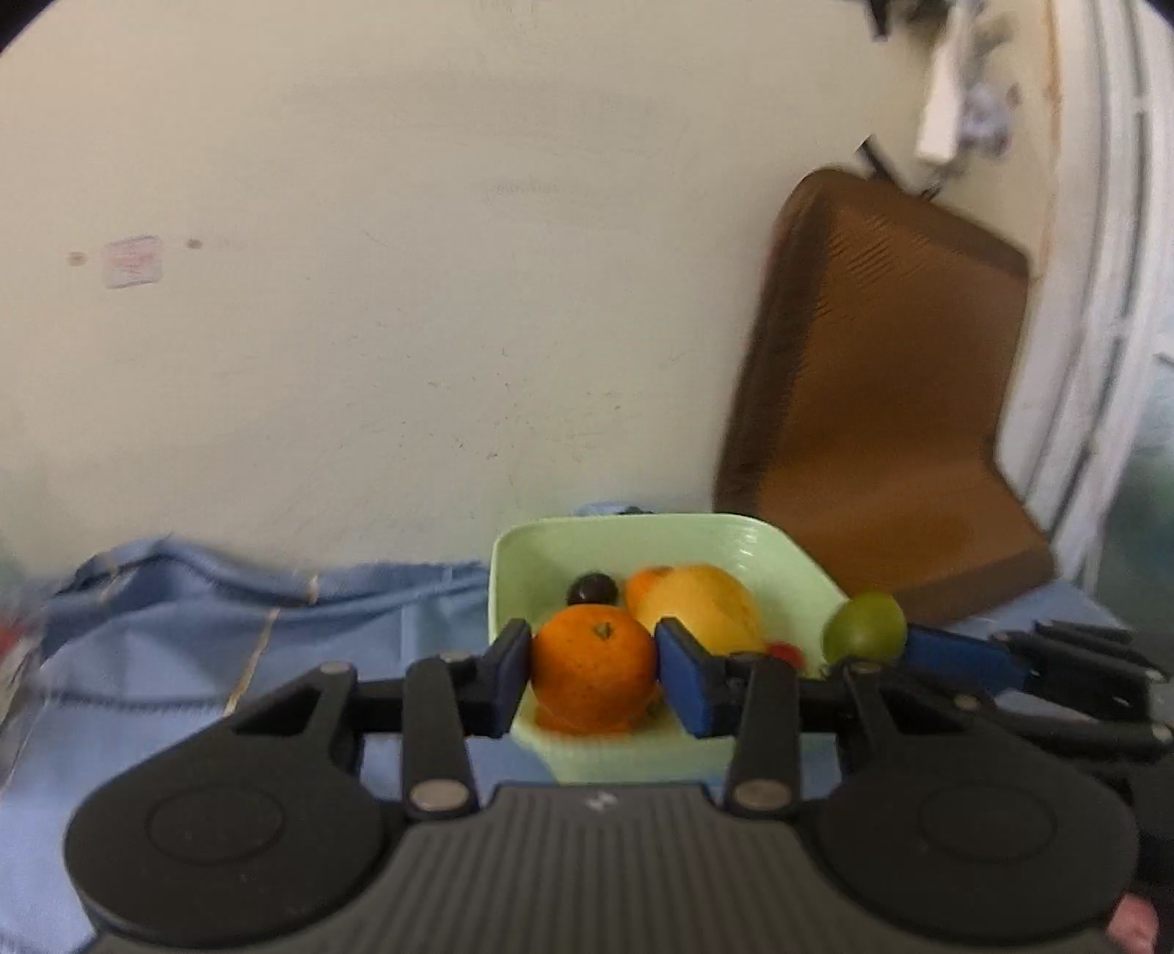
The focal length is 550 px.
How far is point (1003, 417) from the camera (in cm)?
46.1
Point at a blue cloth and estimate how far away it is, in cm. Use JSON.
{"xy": [219, 646], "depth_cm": 23.0}
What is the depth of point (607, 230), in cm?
25.5
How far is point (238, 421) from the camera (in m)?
0.235
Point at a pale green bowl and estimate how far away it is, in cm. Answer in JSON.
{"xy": [748, 547], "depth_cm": 32.0}
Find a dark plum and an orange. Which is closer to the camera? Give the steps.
Dark plum: at (593, 587), depth ~ 29.4 cm
Orange: at (593, 672), depth ~ 12.9 cm
Compare the depths: 12.9 < 29.4
Closer: orange
